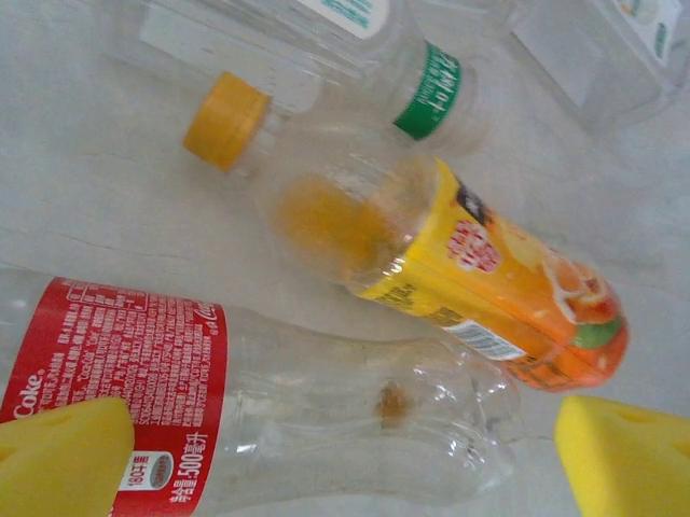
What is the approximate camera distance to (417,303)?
0.16 meters

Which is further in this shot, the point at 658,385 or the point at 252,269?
the point at 658,385

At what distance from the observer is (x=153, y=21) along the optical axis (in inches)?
6.66

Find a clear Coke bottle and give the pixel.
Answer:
(323, 404)

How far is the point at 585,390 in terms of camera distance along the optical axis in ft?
0.86

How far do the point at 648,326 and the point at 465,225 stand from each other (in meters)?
0.25

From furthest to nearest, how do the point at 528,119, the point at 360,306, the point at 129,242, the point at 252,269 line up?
the point at 528,119 > the point at 360,306 > the point at 252,269 > the point at 129,242

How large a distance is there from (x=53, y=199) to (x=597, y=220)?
0.32m

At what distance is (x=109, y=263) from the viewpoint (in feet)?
0.50

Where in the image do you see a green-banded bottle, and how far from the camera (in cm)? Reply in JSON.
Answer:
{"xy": [431, 92], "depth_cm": 17.2}

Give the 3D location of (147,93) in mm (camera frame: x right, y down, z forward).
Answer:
(-75, -65, 165)

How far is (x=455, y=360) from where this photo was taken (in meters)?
0.22

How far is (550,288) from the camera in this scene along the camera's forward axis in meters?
0.17

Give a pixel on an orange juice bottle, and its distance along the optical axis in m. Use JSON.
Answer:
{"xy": [474, 291], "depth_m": 0.159}

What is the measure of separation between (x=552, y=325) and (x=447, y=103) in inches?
3.99

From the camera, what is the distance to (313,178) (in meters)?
0.15

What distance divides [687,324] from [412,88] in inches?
12.51

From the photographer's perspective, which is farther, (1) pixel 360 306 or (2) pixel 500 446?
(2) pixel 500 446

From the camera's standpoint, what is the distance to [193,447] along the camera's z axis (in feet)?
0.34

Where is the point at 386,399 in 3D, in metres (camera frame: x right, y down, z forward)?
(0.022, 0.065, 0.197)
